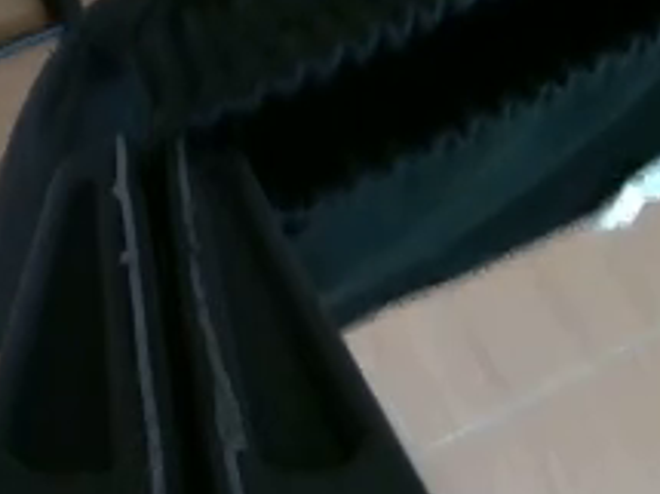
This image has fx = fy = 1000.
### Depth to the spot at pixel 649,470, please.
Around 1.4 meters.

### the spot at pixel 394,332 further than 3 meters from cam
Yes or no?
no

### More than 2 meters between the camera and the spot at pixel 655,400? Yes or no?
no

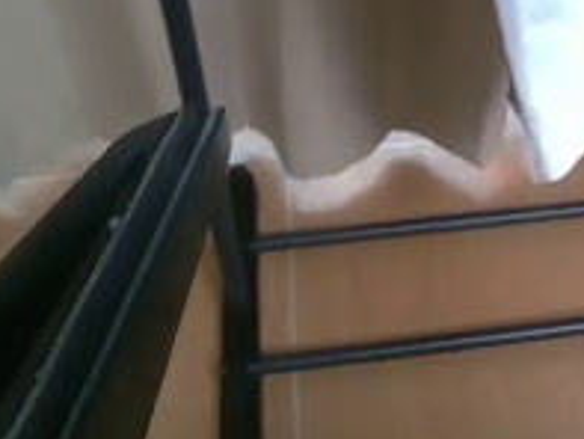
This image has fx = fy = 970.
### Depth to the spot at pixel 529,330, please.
Around 1.0 meters.

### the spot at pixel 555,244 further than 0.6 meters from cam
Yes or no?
yes

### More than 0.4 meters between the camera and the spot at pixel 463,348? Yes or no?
yes

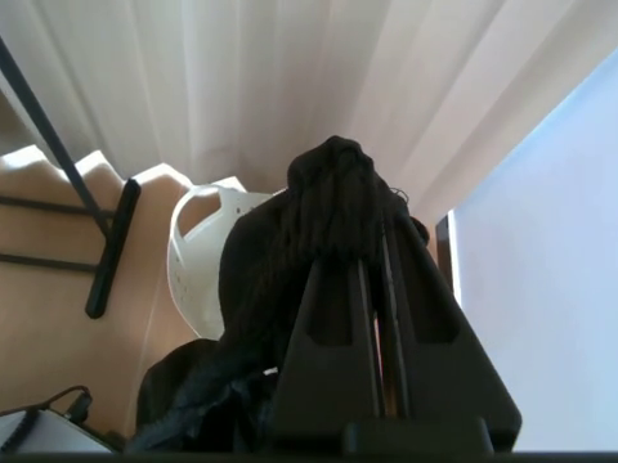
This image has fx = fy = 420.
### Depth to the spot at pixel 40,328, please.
Around 1.1 meters.

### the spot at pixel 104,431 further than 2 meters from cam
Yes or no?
no

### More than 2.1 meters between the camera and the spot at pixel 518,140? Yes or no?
no

